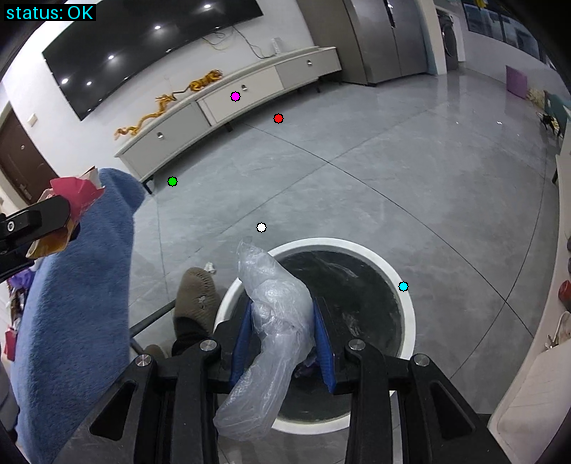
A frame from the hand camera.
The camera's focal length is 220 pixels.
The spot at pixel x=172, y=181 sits 129.1 centimetres from the camera.
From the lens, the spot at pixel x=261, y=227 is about 74.7 centimetres away.
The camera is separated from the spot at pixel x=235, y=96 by 120.6 centimetres.
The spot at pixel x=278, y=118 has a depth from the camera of 131.2 centimetres.
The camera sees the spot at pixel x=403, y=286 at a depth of 22.9 centimetres.
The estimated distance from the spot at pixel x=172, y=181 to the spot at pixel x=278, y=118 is 83.2 centimetres.
